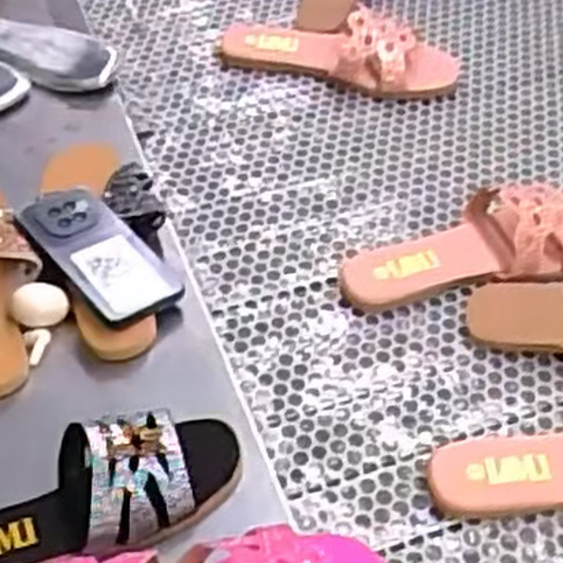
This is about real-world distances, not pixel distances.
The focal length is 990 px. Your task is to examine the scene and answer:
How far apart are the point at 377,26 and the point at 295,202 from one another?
25.1 centimetres

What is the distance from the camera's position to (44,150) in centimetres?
102.4

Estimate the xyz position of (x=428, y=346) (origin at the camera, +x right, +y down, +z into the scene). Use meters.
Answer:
(0.125, 0.055, 0.842)

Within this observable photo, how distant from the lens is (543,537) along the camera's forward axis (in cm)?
71.8

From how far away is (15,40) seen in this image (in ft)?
3.731

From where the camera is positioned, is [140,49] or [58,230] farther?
[140,49]

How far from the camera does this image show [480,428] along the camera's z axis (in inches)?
30.98

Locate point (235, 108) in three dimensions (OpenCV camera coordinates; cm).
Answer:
(-5.0, -18.7, 107.0)

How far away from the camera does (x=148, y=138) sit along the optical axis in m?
1.048

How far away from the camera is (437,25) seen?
111.9cm

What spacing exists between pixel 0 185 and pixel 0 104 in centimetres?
10.9

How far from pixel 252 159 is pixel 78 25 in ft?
1.082

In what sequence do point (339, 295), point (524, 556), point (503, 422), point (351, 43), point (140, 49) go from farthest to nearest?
point (140, 49)
point (351, 43)
point (339, 295)
point (503, 422)
point (524, 556)

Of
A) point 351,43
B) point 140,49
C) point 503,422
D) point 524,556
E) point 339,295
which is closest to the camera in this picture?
point 524,556

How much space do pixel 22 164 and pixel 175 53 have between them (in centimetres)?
23.4

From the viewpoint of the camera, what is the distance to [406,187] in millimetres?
970

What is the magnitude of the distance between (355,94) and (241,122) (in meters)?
0.126

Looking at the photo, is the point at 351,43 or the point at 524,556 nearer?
the point at 524,556

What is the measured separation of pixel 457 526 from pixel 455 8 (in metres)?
0.648

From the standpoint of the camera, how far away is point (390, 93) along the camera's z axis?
104.9 cm

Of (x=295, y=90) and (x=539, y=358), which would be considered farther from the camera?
(x=295, y=90)

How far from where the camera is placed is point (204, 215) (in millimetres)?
965

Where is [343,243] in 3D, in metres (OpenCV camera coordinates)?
(0.058, -0.035, 0.932)
